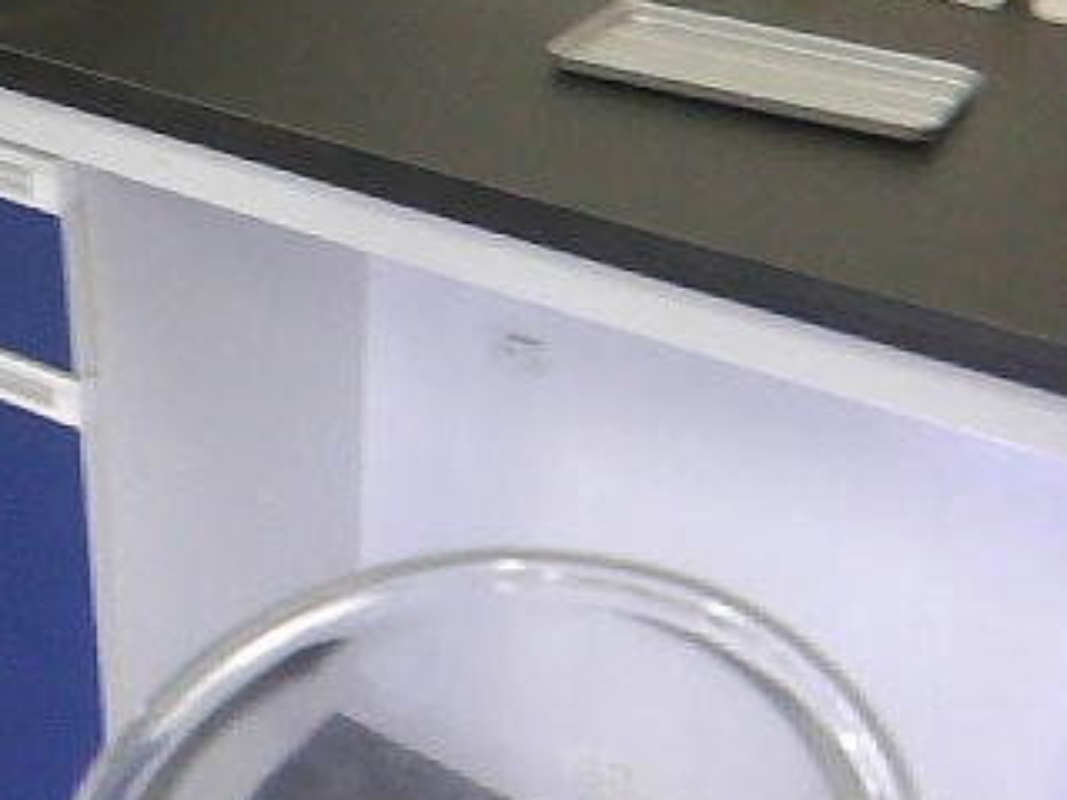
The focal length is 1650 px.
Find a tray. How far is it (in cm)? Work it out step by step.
Pixel: (633, 41)
Endpoints: (569, 29), (963, 108)
Apparent size = √((963 − 569)² + (108 − 29)²) = 402 px
Physical size ≈ 25.1 cm
Depth = focal length × physical size / apparent size = 1650 × 25.1 / 402 = 103.0 cm
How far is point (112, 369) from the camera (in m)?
1.094
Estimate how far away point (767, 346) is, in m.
0.812
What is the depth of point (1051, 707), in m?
1.199
